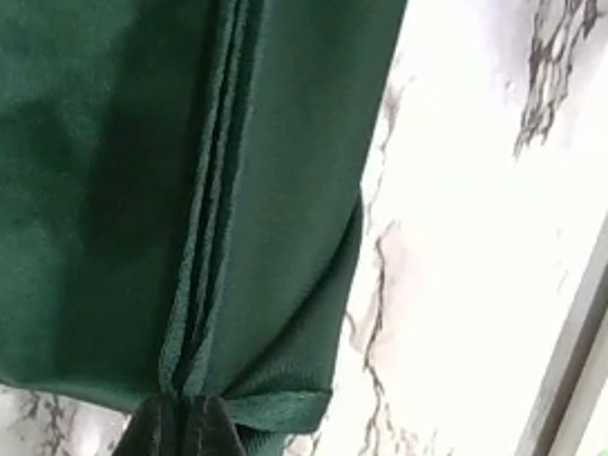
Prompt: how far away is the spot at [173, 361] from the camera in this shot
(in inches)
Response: 7.5 in.

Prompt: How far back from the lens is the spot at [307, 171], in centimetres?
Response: 20.2 cm.

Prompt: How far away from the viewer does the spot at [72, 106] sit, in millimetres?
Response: 183 mm.

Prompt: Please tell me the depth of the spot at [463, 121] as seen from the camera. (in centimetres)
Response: 23.2 cm.

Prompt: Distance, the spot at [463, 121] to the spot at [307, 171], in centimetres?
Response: 5.2 cm.

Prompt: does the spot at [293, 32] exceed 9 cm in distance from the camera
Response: Yep.

